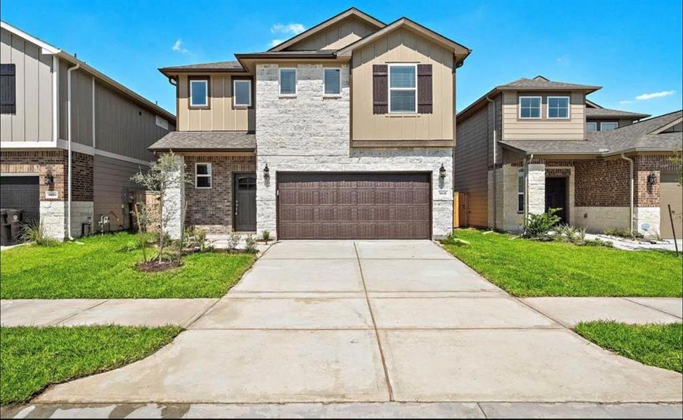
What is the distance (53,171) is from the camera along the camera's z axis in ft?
10.6

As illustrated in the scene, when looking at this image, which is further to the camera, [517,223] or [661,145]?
[517,223]

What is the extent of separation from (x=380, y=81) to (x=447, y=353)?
9.58 m

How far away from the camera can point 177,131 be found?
1354 cm

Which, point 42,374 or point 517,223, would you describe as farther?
point 517,223

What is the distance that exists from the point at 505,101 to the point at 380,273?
1045 centimetres

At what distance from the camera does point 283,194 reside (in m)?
12.2

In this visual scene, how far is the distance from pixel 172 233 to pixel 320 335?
9508 millimetres

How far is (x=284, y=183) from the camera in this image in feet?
40.0

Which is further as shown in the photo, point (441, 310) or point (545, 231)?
point (545, 231)

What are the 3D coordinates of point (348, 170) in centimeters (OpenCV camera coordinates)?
(22, -125, 1202)

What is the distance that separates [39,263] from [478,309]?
4.98 metres

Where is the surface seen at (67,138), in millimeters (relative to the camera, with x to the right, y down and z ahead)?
(-2344, -614, 3256)

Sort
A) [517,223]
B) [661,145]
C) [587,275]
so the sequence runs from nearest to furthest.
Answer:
[587,275] < [661,145] < [517,223]

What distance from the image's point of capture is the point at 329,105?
1197cm

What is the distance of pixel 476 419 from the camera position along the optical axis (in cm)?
273

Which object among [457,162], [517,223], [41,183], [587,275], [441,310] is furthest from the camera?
[457,162]

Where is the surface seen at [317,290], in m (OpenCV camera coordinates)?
(-0.42, 1.37, 6.49)

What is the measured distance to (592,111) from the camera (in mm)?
18812

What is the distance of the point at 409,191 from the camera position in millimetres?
12203

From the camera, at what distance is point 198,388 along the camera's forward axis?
10.3 ft

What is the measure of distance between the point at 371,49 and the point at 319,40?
289cm

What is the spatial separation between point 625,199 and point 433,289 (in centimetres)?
1023
